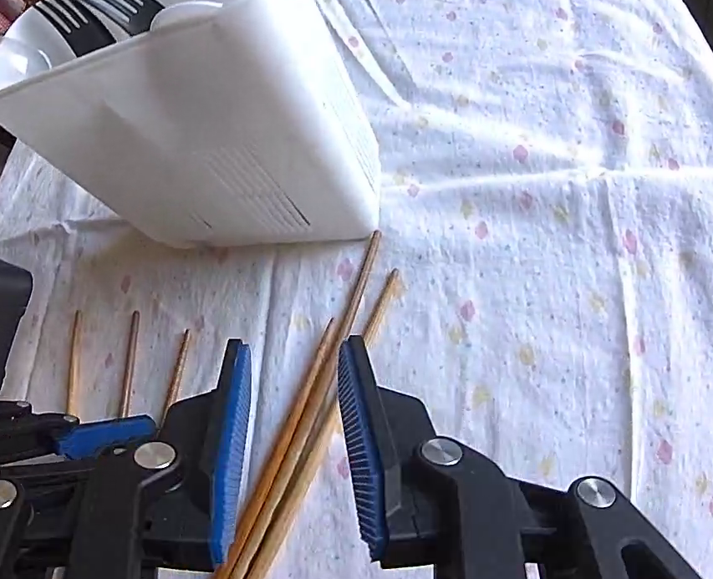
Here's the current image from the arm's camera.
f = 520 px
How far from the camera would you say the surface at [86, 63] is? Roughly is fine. The surface at [86, 63] sits about 14cm away.
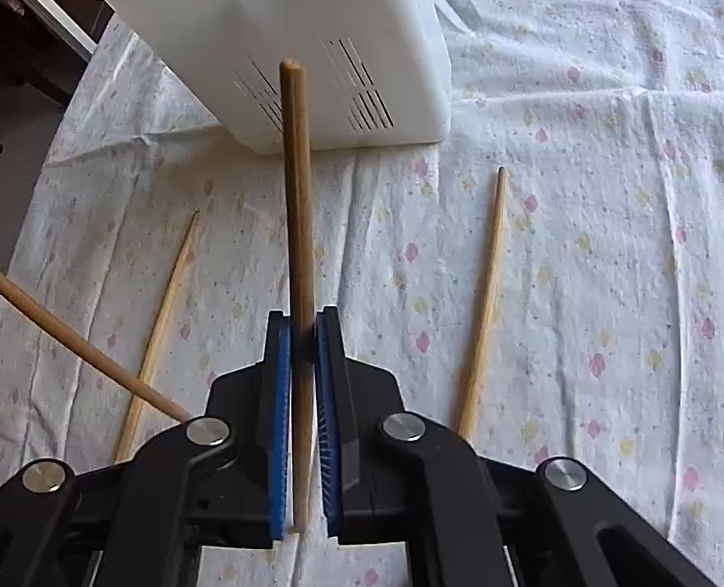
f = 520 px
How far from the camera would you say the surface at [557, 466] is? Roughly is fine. The surface at [557, 466] sits about 8cm away.
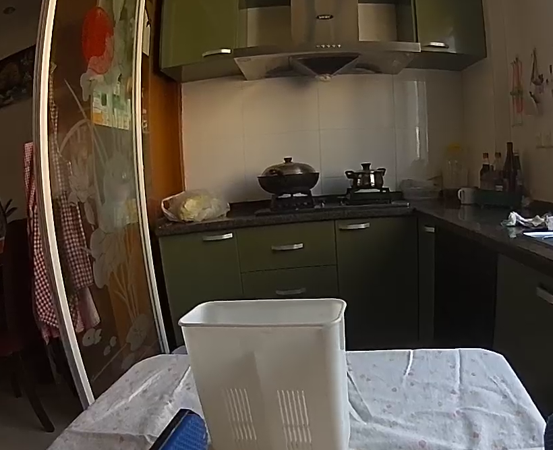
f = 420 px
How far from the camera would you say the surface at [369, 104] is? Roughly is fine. The surface at [369, 104] sits about 245cm away.
